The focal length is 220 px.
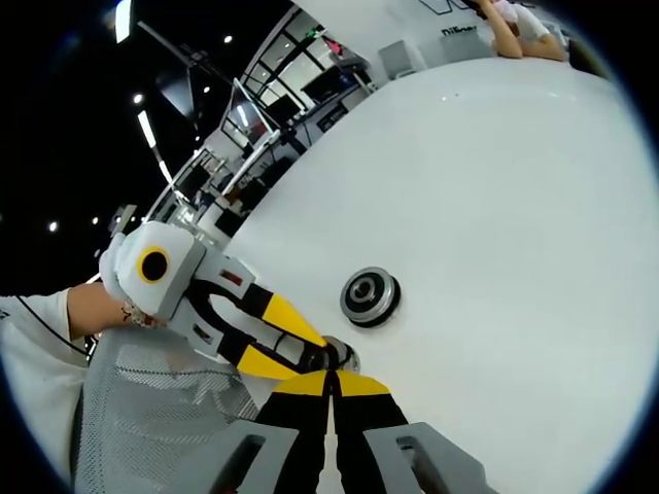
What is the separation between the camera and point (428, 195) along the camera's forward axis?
190 millimetres

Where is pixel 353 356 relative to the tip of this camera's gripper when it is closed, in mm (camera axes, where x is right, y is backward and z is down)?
(11, -16, 2)

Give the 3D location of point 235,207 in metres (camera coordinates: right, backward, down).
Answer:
(-1.902, -3.910, -1.131)

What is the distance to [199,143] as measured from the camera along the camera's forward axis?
162.88 inches

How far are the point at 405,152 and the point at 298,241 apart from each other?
0.197m

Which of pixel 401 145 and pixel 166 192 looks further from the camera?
pixel 166 192

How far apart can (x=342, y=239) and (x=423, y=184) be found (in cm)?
10.7

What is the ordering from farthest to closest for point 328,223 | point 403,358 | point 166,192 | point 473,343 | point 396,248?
1. point 166,192
2. point 328,223
3. point 396,248
4. point 403,358
5. point 473,343

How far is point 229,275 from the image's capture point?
0.530ft

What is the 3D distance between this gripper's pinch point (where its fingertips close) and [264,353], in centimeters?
5.3

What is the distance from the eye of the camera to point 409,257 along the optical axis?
0.543 ft

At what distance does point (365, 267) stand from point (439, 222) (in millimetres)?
76

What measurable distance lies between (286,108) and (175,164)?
11.908 ft

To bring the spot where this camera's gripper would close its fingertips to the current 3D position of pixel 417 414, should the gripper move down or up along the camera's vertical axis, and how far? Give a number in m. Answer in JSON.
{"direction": "down", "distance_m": 0.023}

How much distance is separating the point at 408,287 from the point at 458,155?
17.1 centimetres

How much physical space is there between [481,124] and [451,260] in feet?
0.757

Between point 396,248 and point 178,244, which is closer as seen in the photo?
point 178,244

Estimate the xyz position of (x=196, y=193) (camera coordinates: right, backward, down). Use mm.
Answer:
(-2290, -3037, -1195)

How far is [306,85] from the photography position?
8.656ft

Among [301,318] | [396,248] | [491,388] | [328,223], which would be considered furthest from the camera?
[328,223]

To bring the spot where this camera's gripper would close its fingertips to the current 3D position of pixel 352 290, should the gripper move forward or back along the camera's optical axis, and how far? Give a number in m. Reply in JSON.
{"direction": "forward", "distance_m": 0.030}

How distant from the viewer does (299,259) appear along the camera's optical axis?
10.45 inches

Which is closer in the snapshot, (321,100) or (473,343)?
(473,343)

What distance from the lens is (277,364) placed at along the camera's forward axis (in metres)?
0.134

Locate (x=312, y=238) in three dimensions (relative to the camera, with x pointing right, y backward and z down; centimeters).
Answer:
(-2.4, -27.6, -3.3)

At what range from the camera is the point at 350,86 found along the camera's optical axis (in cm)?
187.7

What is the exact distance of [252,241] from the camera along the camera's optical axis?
1.400ft
